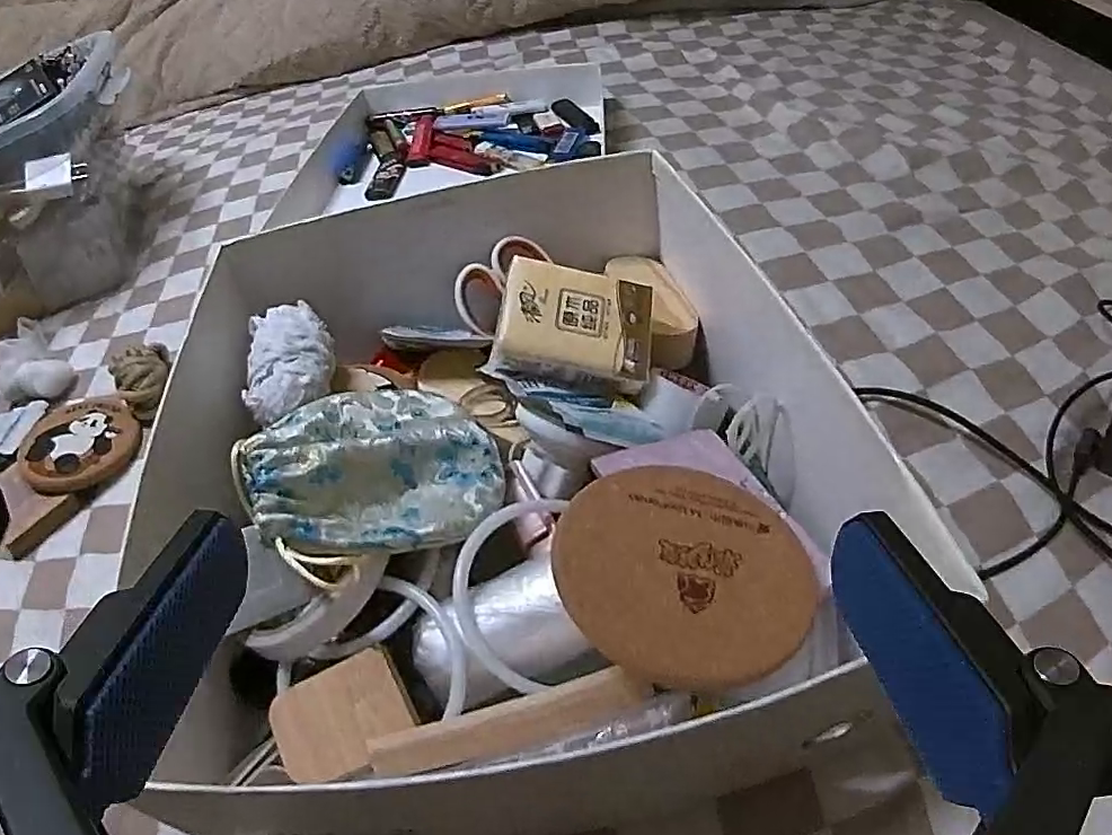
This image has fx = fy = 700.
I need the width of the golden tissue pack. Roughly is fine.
approx. 3 inches

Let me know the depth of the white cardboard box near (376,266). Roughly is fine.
approx. 16 inches

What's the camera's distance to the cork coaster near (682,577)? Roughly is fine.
approx. 9 inches

